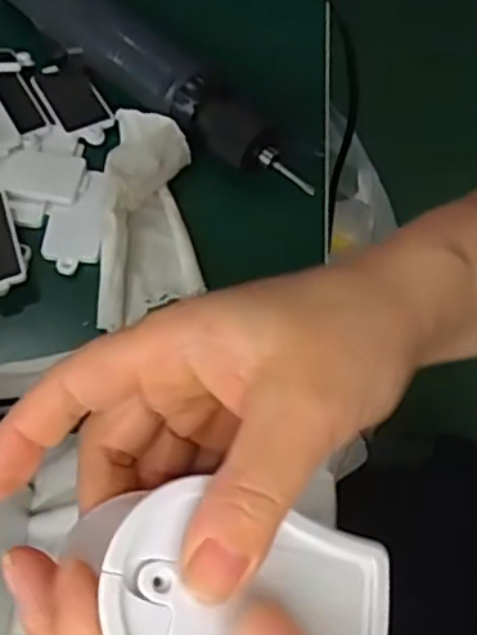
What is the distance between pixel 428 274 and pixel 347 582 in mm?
102

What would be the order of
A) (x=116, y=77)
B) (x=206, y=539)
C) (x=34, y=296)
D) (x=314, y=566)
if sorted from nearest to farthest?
(x=206, y=539) < (x=314, y=566) < (x=34, y=296) < (x=116, y=77)

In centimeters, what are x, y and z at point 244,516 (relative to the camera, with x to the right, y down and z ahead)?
(0.2, 5.3, 19.0)

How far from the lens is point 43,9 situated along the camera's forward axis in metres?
0.454

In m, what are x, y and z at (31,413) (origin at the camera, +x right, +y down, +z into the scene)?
(-0.063, 0.029, 0.220)

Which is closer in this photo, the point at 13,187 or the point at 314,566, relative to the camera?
the point at 314,566

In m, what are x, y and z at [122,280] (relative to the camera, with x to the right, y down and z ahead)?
(-0.060, -0.019, 0.381)

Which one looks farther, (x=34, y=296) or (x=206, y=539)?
(x=34, y=296)

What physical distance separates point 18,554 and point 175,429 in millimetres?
71

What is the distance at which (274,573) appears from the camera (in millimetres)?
207

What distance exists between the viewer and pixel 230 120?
0.415 m

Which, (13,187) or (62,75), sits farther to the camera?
(62,75)

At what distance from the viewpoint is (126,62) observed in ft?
1.443

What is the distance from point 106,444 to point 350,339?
89 mm

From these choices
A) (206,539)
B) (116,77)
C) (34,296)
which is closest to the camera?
(206,539)

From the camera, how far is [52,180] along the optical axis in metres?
0.420

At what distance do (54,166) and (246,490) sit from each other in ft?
0.943

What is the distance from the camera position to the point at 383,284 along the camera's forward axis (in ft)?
0.760

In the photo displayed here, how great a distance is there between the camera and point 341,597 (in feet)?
0.697

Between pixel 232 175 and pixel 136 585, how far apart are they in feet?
0.907

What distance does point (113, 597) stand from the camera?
0.181 m

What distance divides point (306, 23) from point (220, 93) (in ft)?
0.370

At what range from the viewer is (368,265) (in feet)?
0.778
